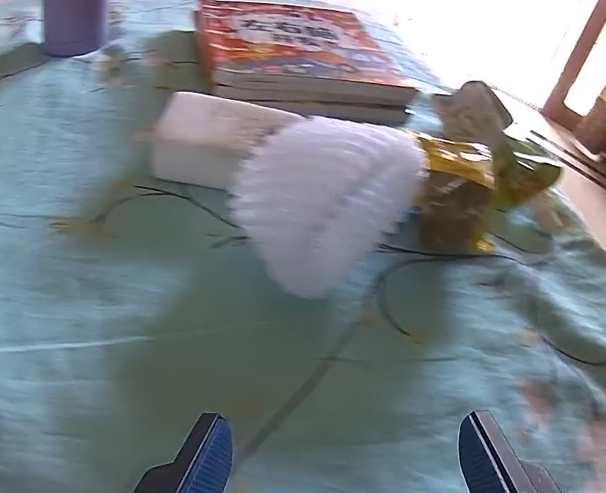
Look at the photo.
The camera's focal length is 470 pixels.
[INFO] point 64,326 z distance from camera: 0.179 metres
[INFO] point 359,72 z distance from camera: 0.355 metres
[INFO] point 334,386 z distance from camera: 0.185 metres
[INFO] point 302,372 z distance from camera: 0.187 metres
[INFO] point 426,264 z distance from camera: 0.250 metres
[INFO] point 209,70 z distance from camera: 0.325 metres
